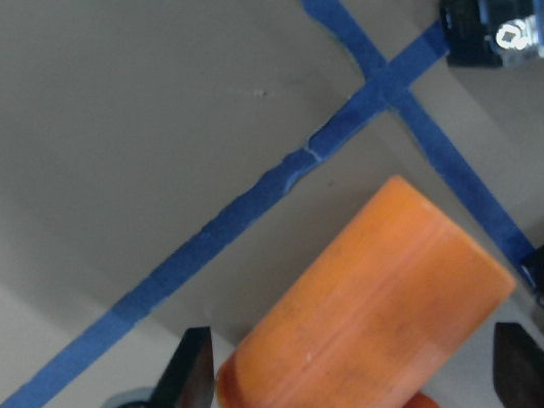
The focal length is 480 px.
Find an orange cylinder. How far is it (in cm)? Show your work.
Position in the image: (402, 287)
Edges: (298, 279), (417, 389)
Size in pixels = sqrt((417 - 298)^2 + (389 - 279)^2) = 162 px
Physical size: about 4.4 cm
Depth = focal length * physical size / size in pixels = 480 * 4.4 / 162 = 13.0 cm
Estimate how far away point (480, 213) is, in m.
0.164
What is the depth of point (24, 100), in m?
0.138
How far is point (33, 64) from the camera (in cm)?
13.6
